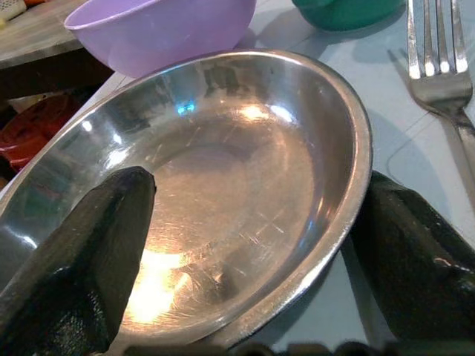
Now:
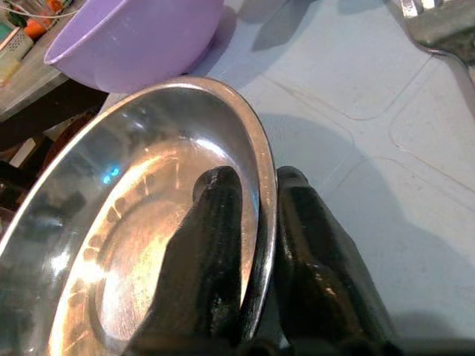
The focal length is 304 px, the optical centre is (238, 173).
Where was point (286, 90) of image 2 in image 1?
hidden
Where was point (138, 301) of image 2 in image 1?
hidden
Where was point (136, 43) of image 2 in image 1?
[169, 33]
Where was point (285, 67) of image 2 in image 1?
hidden
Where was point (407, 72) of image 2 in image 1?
[408, 119]
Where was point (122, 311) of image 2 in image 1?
hidden
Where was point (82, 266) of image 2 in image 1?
hidden
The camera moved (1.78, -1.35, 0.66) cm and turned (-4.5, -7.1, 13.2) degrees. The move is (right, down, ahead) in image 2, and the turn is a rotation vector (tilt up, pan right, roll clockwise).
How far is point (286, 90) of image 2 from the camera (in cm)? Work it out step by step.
Match in image 1: hidden, so can't triangulate
Estimated depth ≈ 14.7 cm
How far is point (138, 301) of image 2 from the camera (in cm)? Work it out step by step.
Match in image 1: hidden, so can't triangulate
Estimated depth ≈ 13.7 cm
